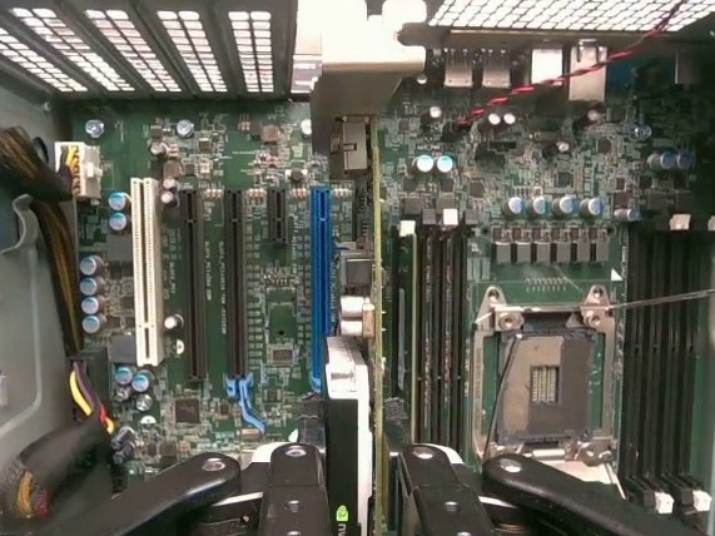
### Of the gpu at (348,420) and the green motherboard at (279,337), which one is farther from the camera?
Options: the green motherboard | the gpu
the green motherboard

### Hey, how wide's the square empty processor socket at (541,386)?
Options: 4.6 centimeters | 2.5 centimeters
4.6 centimeters

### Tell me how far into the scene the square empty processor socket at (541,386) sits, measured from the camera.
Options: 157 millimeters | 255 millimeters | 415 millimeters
255 millimeters

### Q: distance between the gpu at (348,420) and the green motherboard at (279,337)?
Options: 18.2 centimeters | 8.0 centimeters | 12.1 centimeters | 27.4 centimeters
12.1 centimeters

